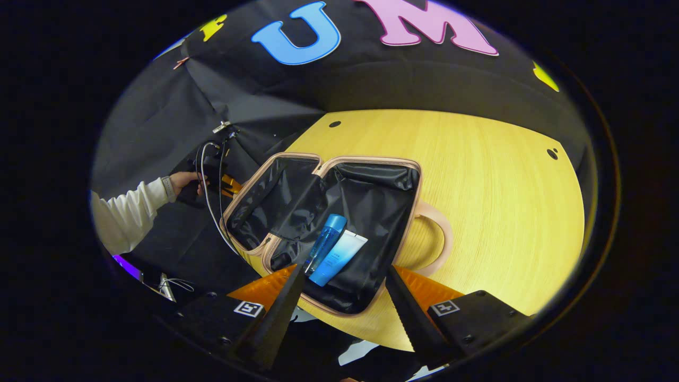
[INFO] 3D distance between the tube near (338,257) and pixel (332,221): 8 centimetres
[INFO] 3D distance between pixel (400,208) and pixel (345,237): 13 centimetres
[INFO] 3D distance between the bottle near (324,241) and pixel (412,307): 25 centimetres
